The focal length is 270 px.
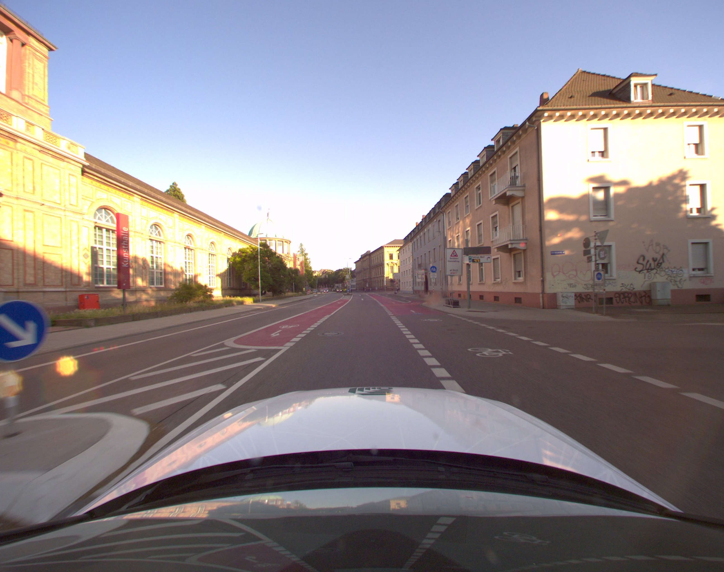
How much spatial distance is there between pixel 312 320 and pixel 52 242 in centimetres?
1578

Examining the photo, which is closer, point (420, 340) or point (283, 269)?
point (420, 340)

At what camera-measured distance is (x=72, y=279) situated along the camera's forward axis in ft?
53.3

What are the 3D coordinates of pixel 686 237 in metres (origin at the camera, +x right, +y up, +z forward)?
(18.49, 2.66, 15.65)

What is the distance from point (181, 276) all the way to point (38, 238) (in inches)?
535

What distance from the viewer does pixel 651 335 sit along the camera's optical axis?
7.92 m

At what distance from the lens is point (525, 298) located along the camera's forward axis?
695 inches

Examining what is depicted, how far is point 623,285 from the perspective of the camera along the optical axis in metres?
15.6

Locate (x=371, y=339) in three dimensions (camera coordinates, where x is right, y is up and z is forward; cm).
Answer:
(14, -157, 785)

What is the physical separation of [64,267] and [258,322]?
12.9 metres

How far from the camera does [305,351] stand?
657 centimetres

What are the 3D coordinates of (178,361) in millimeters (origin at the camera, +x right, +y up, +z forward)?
(-4223, -1702, 6071)

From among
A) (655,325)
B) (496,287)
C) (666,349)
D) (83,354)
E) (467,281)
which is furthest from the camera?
(467,281)

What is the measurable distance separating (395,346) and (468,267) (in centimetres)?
2308

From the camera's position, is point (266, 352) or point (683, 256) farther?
point (683, 256)

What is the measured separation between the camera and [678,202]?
15.7 metres

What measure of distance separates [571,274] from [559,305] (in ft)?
6.47

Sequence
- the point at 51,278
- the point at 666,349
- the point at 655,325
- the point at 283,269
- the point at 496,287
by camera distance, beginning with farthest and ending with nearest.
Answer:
the point at 283,269 → the point at 496,287 → the point at 51,278 → the point at 655,325 → the point at 666,349

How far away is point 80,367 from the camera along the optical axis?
19.5ft

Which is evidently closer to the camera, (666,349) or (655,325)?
(666,349)

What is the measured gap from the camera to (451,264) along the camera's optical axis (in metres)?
19.9

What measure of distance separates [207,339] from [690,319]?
18.8 metres

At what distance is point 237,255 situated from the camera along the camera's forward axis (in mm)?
39844
